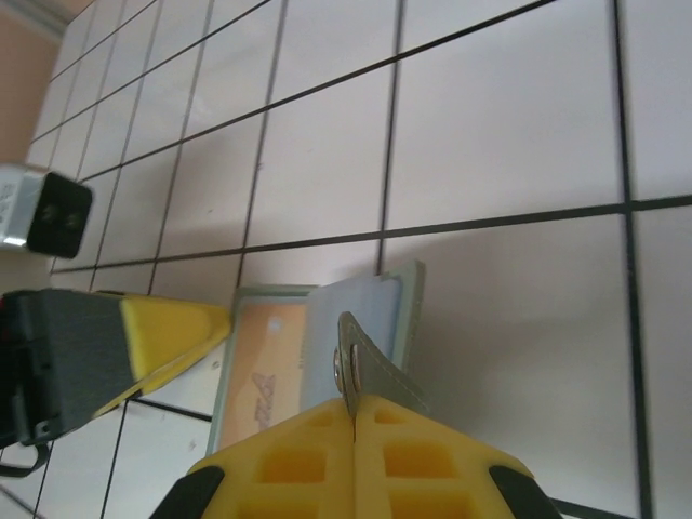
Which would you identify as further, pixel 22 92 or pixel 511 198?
pixel 22 92

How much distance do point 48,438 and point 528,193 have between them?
22.2cm

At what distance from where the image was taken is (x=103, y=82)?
0.493 m

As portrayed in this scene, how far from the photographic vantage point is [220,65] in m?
0.340

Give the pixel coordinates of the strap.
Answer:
(372, 373)

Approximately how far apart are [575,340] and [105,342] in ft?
0.600

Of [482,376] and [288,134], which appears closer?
[482,376]

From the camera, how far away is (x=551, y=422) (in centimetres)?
14.4

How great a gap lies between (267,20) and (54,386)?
27.7 centimetres

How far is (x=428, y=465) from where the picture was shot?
0.071 metres

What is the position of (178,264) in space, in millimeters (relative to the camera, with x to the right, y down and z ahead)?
(-118, 0, 302)

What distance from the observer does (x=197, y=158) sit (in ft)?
1.063

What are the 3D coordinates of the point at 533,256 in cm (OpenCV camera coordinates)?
(7.1, -0.3, 16.1)

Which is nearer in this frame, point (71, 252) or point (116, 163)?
point (71, 252)

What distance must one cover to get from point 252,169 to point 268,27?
11.6 centimetres

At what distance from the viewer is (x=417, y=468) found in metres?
0.072

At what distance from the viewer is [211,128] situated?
323mm

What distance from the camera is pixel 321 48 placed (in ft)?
0.881
